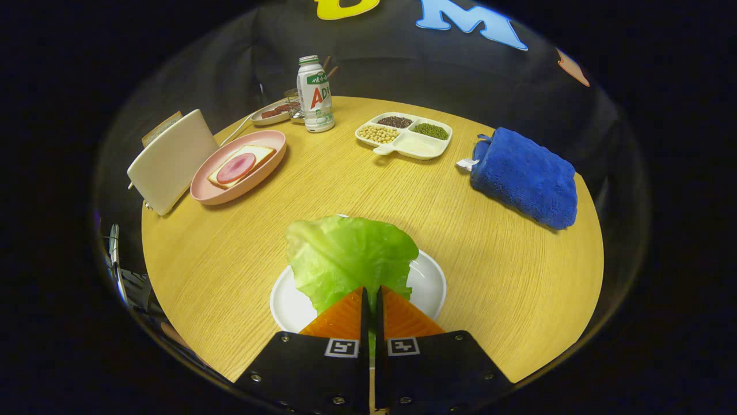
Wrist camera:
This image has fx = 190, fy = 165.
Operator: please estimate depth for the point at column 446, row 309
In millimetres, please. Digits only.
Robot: 147
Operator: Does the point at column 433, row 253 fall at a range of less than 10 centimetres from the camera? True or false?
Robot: false
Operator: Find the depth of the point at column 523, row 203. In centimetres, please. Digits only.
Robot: 19.2
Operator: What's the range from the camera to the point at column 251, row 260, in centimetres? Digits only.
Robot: 17.9
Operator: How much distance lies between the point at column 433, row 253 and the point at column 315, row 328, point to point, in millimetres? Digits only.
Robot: 143
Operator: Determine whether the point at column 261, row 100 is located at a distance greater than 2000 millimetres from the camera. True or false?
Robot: false
